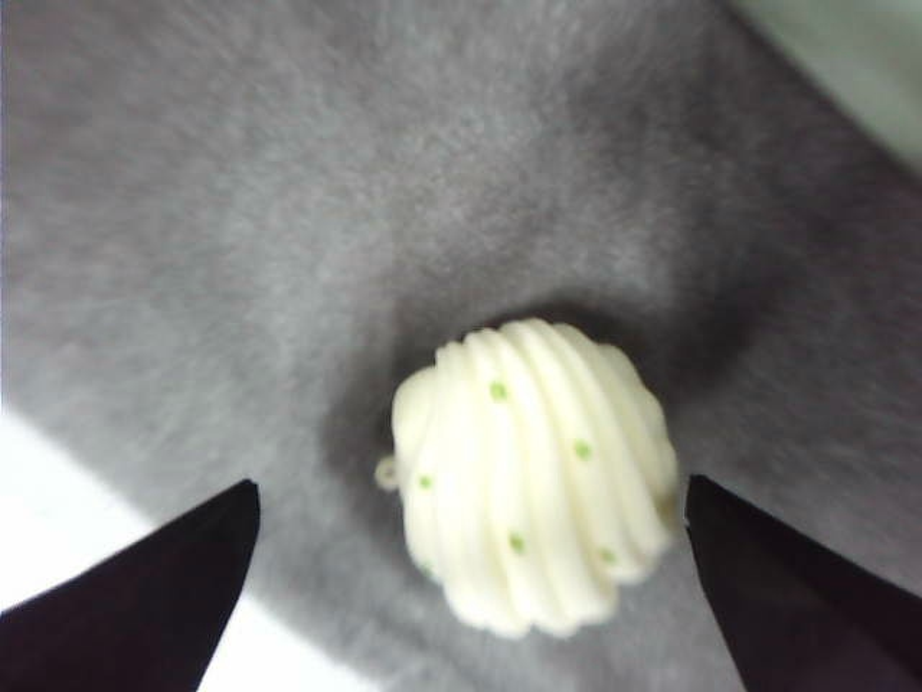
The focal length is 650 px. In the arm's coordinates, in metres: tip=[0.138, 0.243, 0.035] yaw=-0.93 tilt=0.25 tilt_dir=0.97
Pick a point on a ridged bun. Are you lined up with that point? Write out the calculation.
Ridged bun: pixel (533, 469)
Where the gripper would land: (477, 500)
Offset right in the image ≈ 0.010 m
Offset up in the image ≈ 0.012 m
Image right, in the arm's axes = (cos(yaw), sin(yaw)) = (cos(-0.93), sin(-0.93)) = (0.598, -0.802)
Image up, in the arm's axes = (-sin(yaw), cos(yaw)) = (0.802, 0.598)
Move = offset right · image right + offset up · image up = 0.010 · (0.598, -0.802) + 0.012 · (0.802, 0.598) = (0.016, -0.001) m
New position = tip + move = (0.138, 0.243) + (0.016, -0.001) = (0.154, 0.242) m
Length of the move = √(0.016² + (-0.001)²) = 0.016 m
Lined up (within 0.02 m)? 0.016 < 0.02, so yes
